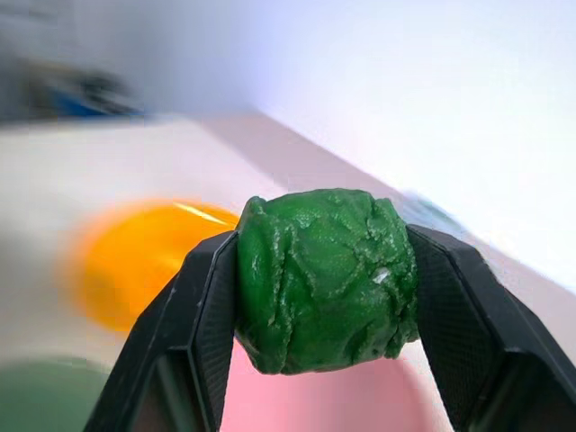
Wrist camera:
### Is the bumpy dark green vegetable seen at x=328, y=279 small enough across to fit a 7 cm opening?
Yes

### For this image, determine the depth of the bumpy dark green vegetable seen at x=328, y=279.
Approx. 0.080 m

